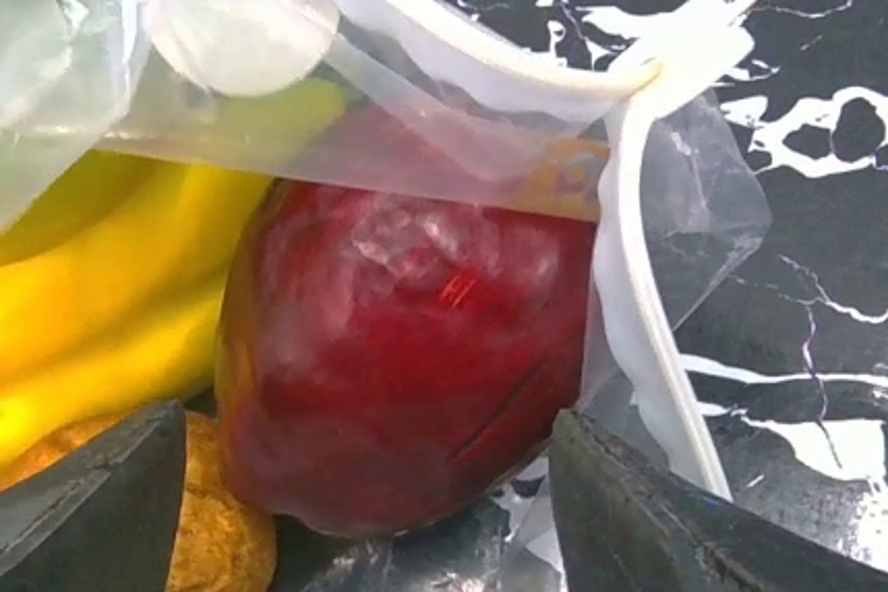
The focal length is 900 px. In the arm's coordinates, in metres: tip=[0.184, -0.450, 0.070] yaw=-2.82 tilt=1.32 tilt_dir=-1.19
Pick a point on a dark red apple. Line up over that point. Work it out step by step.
Dark red apple: pixel (404, 299)
Going straight down, the gripper lands at: (364, 429)
Offset right in the image ≈ 0.010 m
Offset up in the image ≈ 0.015 m
Image right, in the arm's axes = (cos(yaw), sin(yaw)) = (cos(-2.82), sin(-2.82)) = (-0.949, -0.316)
Image up, in the arm's axes = (-sin(yaw), cos(yaw)) = (0.316, -0.949)
Move = offset right × image right + offset up × image up = 0.010 × (-0.949, -0.316) + 0.015 × (0.316, -0.949) = (-0.005, -0.017) m
New position = tip + move = (0.184, -0.450) + (-0.005, -0.017) = (0.179, -0.467) m
Distance to move = √((-0.005)² + (-0.017)²) = 0.018 m
Lined up before the move (within 0.02 m)? 0.018 < 0.02, so yes
